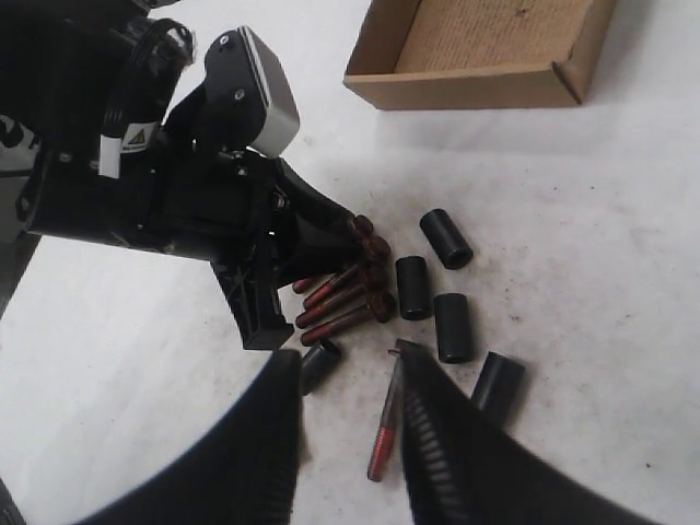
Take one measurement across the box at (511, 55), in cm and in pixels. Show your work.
Physical size ≈ 16.0 cm
Edges: (352, 55), (598, 55)
Apparent size = 598 - 352 = 246 px
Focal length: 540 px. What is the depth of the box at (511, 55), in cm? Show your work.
Distance from the camera = focal length * physical size / apparent size = 540 * 16.0 / 246 = 35.1 cm
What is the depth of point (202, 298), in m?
0.450
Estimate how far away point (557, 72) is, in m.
0.267
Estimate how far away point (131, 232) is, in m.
0.254
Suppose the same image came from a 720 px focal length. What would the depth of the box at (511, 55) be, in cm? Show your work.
Distance from the camera = focal length * physical size / apparent size = 720 * 16.0 / 246 = 46.8 cm
